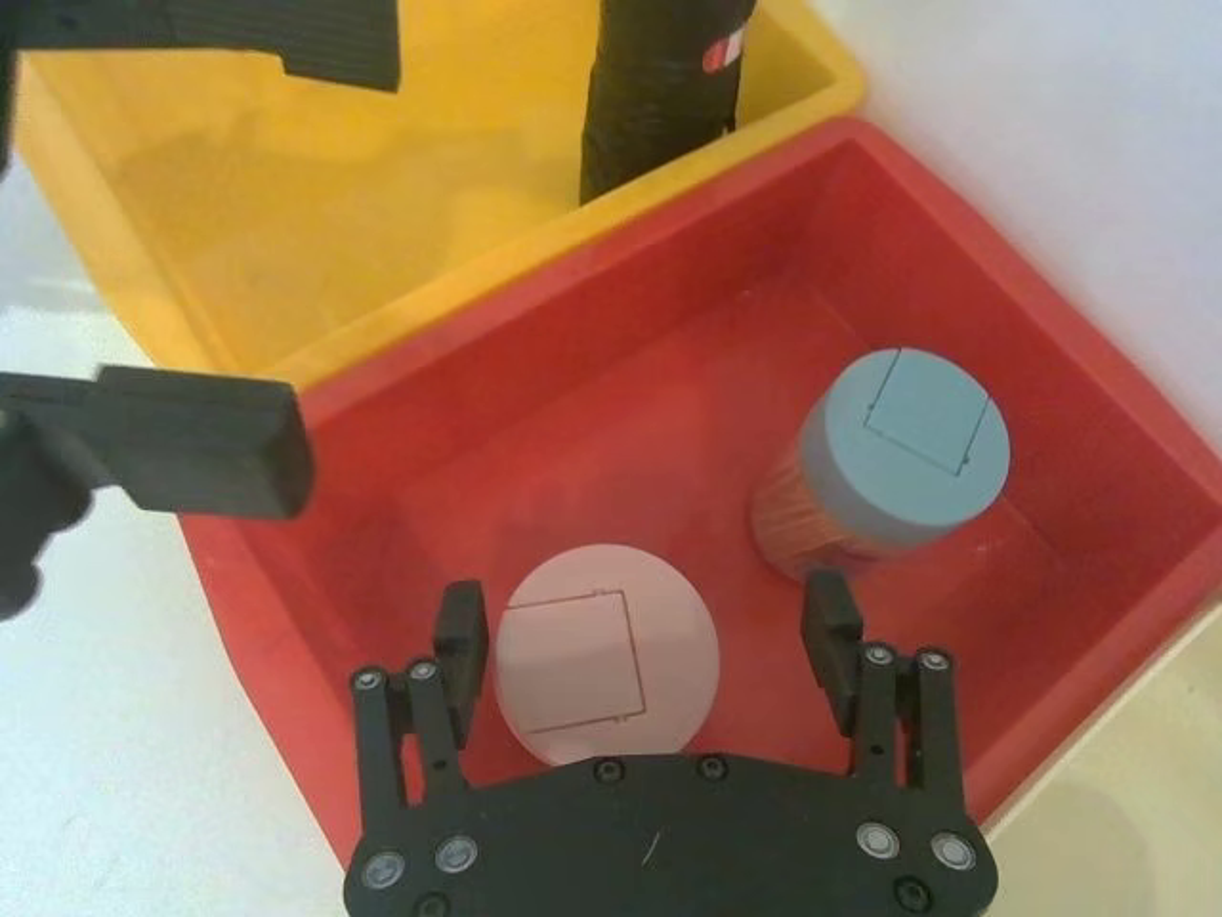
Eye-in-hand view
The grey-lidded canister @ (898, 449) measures 1.8 in across.
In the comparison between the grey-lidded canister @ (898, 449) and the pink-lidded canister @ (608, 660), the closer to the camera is the pink-lidded canister.
